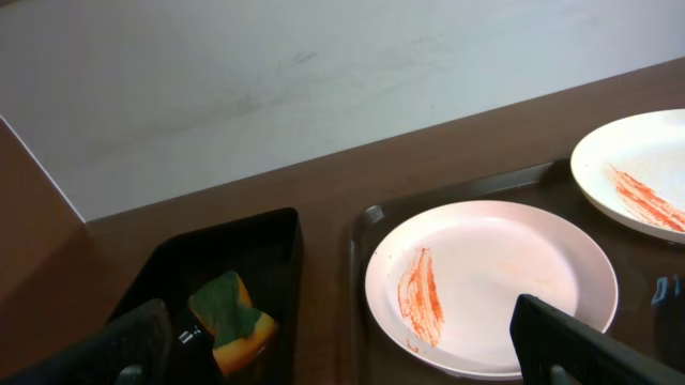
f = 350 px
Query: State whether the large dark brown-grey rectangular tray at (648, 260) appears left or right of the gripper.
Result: right
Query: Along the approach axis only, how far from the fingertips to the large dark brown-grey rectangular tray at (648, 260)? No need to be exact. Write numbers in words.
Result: fifteen centimetres
